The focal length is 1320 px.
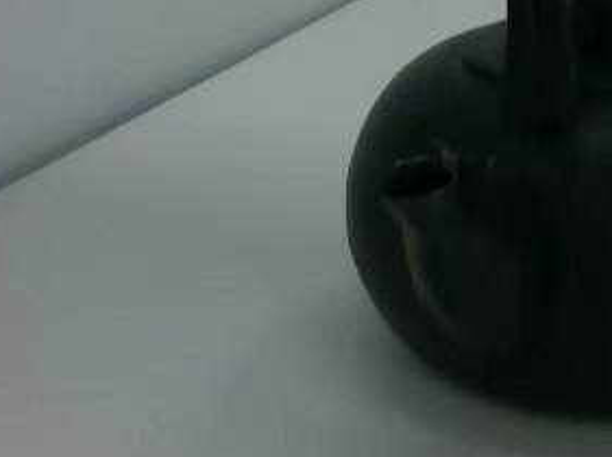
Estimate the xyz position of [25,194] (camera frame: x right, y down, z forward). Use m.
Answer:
(-0.110, -0.013, 0.515)

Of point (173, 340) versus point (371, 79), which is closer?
point (173, 340)

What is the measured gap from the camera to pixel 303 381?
1.220 ft

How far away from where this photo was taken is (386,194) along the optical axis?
0.269 metres

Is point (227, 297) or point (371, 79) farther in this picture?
point (371, 79)

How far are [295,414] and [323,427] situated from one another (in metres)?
0.010

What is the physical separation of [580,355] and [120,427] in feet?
0.400

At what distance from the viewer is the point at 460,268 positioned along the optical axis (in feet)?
0.974

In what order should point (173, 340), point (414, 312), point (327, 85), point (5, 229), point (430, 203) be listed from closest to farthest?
point (430, 203) → point (414, 312) → point (173, 340) → point (5, 229) → point (327, 85)

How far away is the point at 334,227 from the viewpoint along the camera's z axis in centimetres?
47.0

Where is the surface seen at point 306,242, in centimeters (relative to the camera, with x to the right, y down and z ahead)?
(0.0, 0.5, 45.8)

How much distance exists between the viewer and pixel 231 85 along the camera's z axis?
2.063 ft

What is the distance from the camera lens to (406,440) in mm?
342

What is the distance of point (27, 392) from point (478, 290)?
14.1 cm

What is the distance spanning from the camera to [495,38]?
35.5 cm

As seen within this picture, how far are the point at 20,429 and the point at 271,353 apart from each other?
0.249 feet

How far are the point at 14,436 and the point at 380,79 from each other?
32.1 centimetres

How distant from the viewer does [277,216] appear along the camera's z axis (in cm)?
48.1

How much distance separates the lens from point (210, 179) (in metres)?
0.519

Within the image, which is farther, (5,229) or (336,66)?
(336,66)

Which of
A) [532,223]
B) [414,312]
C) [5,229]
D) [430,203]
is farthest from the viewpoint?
[5,229]

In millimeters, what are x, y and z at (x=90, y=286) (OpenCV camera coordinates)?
(-71, 19, 435)

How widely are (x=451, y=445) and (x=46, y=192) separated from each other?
23.3 centimetres
